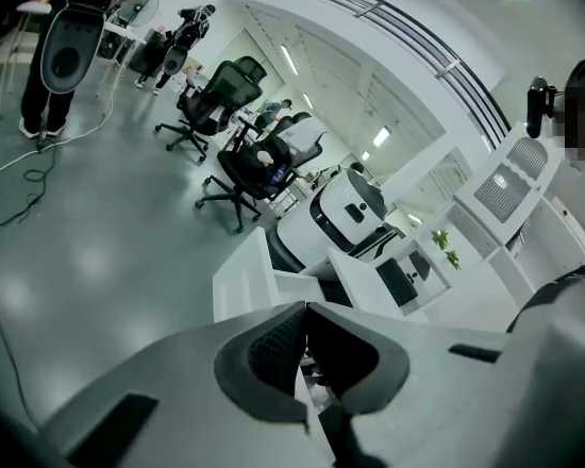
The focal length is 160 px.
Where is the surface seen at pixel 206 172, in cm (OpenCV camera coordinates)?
(-88.7, -62.0, 148.8)

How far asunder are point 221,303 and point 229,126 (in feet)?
5.893

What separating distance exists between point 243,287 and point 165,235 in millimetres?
863

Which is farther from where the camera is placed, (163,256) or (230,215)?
(230,215)

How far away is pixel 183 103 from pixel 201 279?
4.943 ft

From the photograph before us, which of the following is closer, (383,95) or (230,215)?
(230,215)

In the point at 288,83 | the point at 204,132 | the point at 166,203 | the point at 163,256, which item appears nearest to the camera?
the point at 163,256

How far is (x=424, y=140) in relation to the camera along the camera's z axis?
74.22 inches

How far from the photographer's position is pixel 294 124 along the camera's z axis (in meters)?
1.280

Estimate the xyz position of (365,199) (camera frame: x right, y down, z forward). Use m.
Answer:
(0.507, -0.239, 1.038)

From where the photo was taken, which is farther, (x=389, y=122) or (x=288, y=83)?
(x=288, y=83)

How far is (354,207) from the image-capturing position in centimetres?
106.4

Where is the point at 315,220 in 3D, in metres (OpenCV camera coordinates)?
(0.166, -0.097, 1.155)

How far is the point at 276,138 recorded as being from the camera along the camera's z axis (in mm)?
1241

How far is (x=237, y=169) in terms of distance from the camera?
1.071 metres

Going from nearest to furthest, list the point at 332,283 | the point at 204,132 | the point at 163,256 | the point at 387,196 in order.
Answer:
the point at 332,283, the point at 163,256, the point at 204,132, the point at 387,196

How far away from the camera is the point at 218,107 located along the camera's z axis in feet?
3.785

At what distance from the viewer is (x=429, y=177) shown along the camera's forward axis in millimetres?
2458

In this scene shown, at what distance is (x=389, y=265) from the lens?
65.6 centimetres

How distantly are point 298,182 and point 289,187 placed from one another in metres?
0.137

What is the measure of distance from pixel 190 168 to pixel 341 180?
1378 millimetres

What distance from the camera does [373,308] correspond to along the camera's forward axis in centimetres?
39.7

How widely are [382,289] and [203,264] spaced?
0.962 meters
